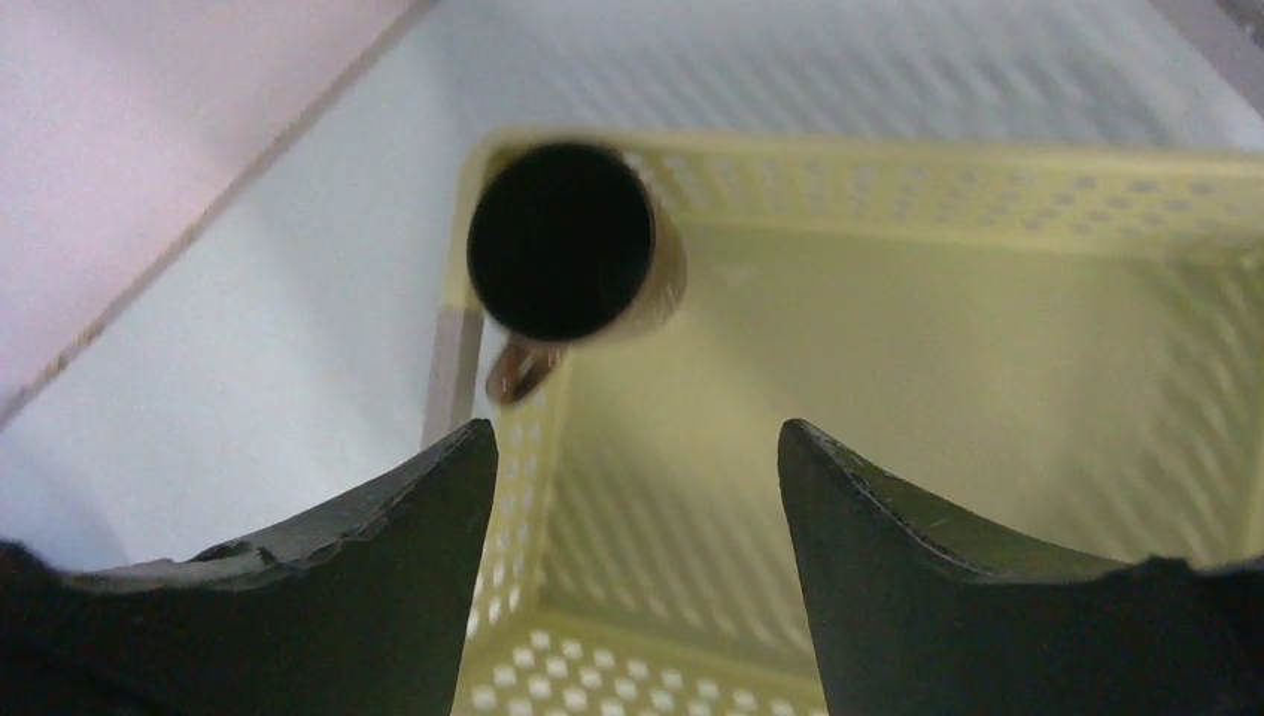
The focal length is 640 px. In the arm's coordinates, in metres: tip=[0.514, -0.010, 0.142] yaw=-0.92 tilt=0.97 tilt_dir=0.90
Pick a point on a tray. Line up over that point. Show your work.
Tray: at (981, 302)
Going straight down, the gripper lands at: (738, 412)
Error right in the image ≈ 0.094 m
Error up in the image ≈ 0.044 m
Image right, in the arm's axes = (cos(yaw), sin(yaw)) = (cos(-0.92), sin(-0.92)) = (0.606, -0.796)
Image up, in the arm's axes = (-sin(yaw), cos(yaw)) = (0.796, 0.606)
Move = error right × image right + error up × image up = 0.094 × (0.606, -0.796) + 0.044 × (0.796, 0.606) = (0.092, -0.048) m
Goal = tip + move = (0.514, -0.010) + (0.092, -0.048) = (0.606, -0.058) m
Length of the move = √(0.092² + (-0.048)²) = 0.104 m
Lined up to begin with (within 0.02 m)? 0.104 ≥ 0.02, so no
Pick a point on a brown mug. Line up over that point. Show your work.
Brown mug: at (573, 252)
Going straight down, the gripper lands at: (738, 412)
Error right in the image ≈ -0.062 m
Error up in the image ≈ 0.066 m
Image right, in the arm's axes = (cos(yaw), sin(yaw)) = (cos(-0.92), sin(-0.92)) = (0.606, -0.796)
Image up, in the arm's axes = (-sin(yaw), cos(yaw)) = (0.796, 0.606)
Move = error right × image right + error up × image up = -0.062 × (0.606, -0.796) + 0.066 × (0.796, 0.606) = (0.015, 0.089) m
Goal = tip + move = (0.514, -0.010) + (0.015, 0.089) = (0.529, 0.079) m
Length of the move = √(0.015² + 0.089²) = 0.090 m
Lined up to begin with (within 0.02 m)? 0.090 ≥ 0.02, so no
